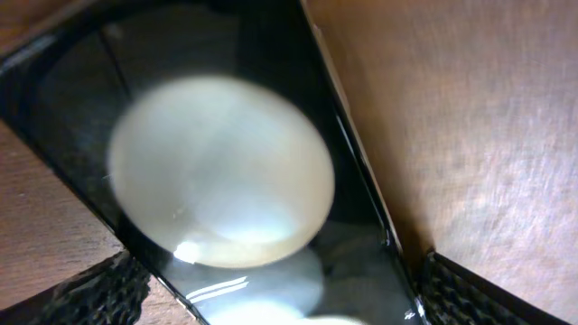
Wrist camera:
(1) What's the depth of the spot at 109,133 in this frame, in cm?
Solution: 7.0
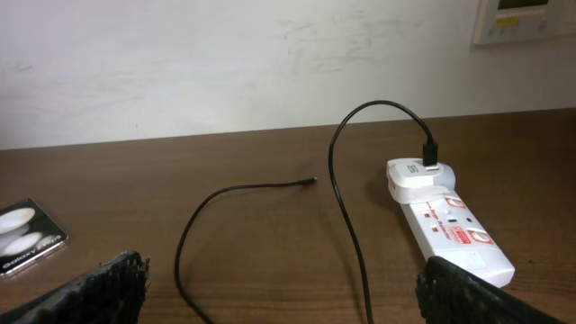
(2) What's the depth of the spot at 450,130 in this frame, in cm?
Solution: 55.5
